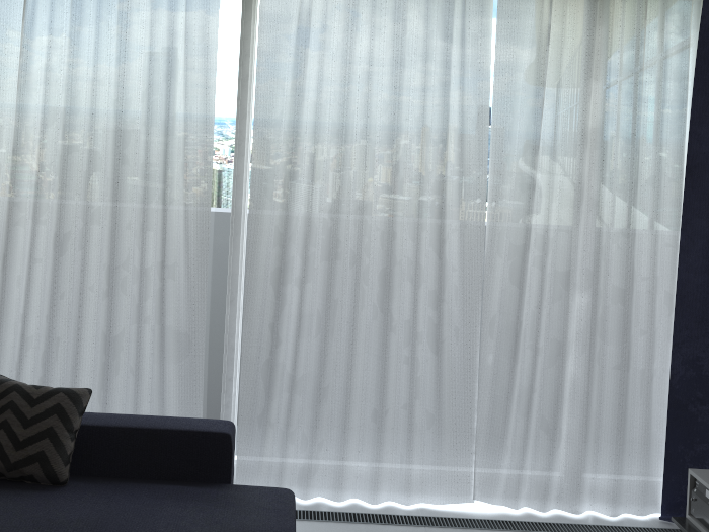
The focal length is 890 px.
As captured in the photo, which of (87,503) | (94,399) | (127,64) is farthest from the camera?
(94,399)

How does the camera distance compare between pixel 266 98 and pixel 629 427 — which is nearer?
pixel 266 98

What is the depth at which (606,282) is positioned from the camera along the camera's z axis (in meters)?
4.38

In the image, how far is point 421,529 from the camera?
418 centimetres

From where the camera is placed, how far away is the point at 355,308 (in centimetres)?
425

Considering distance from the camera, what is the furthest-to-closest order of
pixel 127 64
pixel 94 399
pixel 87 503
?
pixel 94 399 → pixel 127 64 → pixel 87 503

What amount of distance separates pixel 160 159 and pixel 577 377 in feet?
7.29

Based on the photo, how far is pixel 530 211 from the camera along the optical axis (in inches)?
165

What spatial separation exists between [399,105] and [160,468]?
1.89m

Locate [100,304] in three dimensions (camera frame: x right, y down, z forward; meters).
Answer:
(-1.21, 0.19, 4.27)

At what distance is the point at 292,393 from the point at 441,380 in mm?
695

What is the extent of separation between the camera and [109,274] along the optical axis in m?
4.18

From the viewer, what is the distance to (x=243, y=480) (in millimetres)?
4344

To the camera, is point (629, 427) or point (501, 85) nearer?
point (501, 85)

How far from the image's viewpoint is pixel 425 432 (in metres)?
4.39

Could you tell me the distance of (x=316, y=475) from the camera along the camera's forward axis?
14.3ft

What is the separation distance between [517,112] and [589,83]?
0.35 m

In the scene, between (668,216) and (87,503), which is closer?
(87,503)

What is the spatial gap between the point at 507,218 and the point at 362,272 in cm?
74

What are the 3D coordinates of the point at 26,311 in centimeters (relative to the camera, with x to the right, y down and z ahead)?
(-155, 22, 420)

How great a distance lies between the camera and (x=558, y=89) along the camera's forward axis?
4185 mm

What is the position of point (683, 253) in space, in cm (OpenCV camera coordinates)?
(153, -7, 432)

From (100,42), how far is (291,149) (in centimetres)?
104
